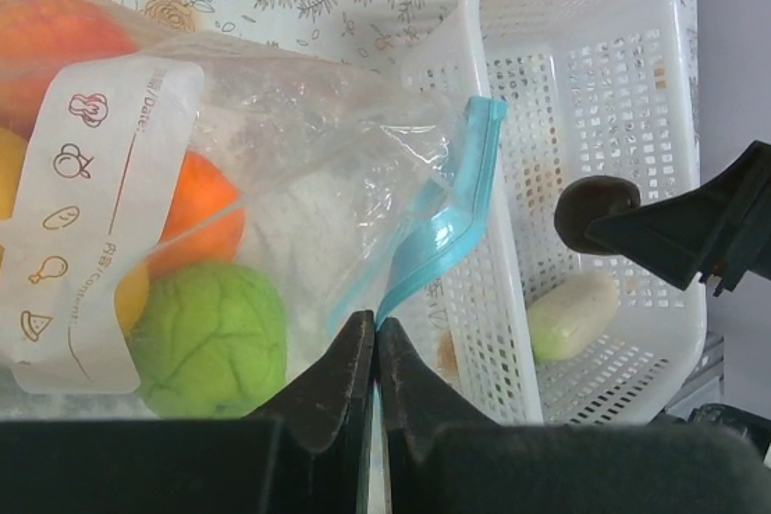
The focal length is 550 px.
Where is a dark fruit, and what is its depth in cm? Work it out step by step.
Position in the image: (593, 198)
Edges: (576, 249), (612, 177)
Size in pixels = √((612 - 576)² + (249 - 177)²) = 80 px
Physical size ≈ 6.1 cm
Distance from the camera = focal length × physical size / size in pixels = 550 × 6.1 / 80 = 41.9 cm
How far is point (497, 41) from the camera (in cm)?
43.2
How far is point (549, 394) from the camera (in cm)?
45.6
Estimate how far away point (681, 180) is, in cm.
46.7
